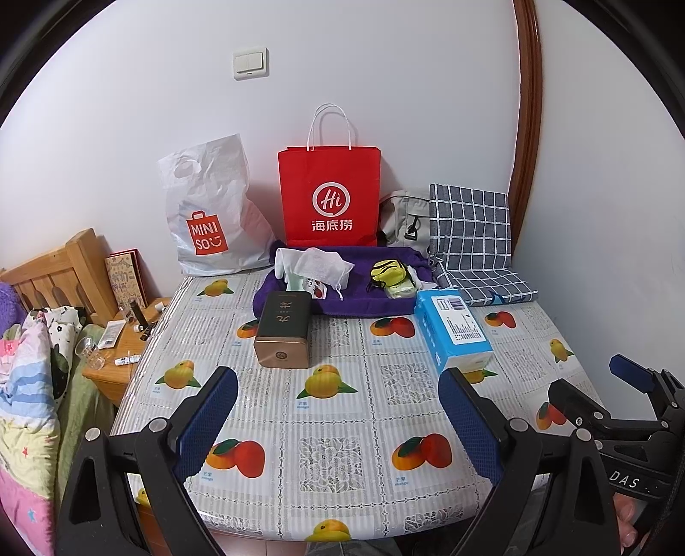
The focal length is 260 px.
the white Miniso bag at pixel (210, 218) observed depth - 0.485 m
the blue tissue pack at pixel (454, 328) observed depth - 0.394 m
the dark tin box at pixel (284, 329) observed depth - 0.386 m
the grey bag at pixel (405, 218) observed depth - 0.636 m
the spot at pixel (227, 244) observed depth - 0.534 m
